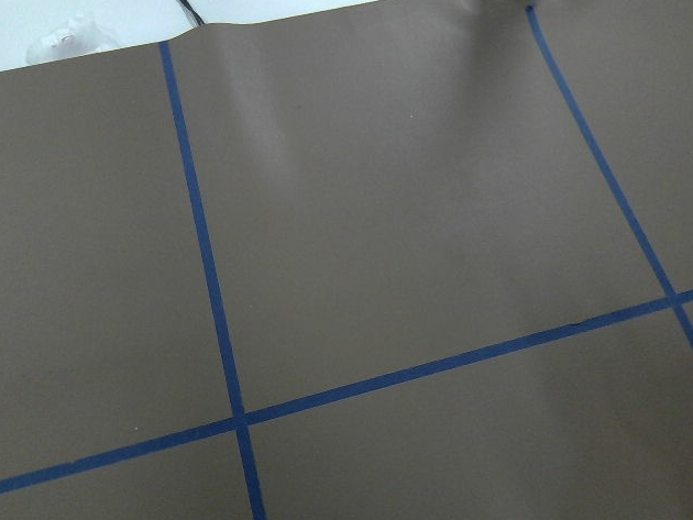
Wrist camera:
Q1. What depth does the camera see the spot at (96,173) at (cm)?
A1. Approximately 48.9 cm

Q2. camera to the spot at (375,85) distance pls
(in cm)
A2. Approximately 53.3 cm

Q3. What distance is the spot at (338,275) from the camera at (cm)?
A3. Approximately 46.3 cm

